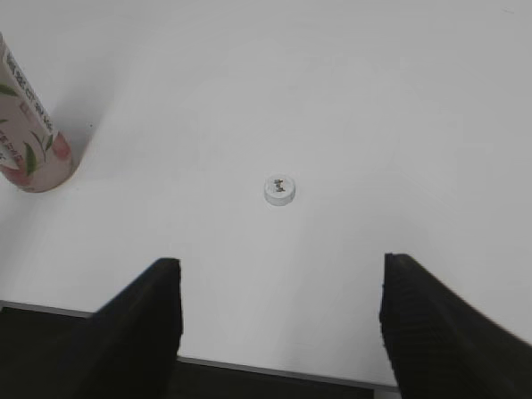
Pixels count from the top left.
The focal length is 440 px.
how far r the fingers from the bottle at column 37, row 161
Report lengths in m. 0.364
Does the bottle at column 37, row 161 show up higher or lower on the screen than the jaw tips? Higher.
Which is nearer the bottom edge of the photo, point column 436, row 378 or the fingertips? Point column 436, row 378.
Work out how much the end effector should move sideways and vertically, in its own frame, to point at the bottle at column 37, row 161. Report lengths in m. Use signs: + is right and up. -0.218, -0.062
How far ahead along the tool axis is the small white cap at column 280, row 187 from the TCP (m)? 0.283
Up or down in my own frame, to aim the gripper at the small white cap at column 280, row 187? down
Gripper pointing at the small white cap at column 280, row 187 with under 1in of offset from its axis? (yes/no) No.
